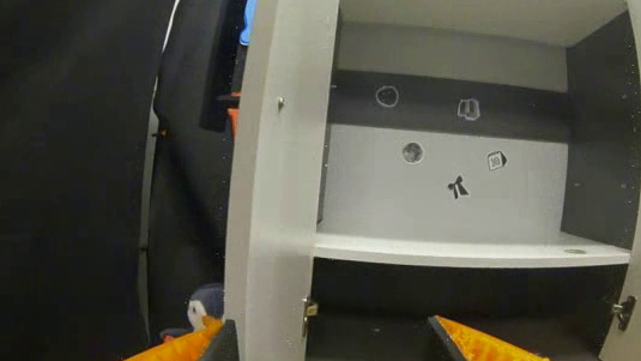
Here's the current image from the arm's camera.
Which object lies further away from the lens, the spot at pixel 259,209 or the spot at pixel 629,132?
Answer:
The spot at pixel 629,132 is the farther one.
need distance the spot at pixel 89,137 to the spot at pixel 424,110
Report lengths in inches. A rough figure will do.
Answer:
About 29 inches apart.
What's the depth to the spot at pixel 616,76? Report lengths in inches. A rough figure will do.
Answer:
I'd estimate 18 inches.
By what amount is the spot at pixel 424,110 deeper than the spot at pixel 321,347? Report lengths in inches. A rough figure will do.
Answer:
The gap is 8 inches.
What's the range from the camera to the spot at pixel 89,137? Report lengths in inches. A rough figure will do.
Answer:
30 inches, roughly.
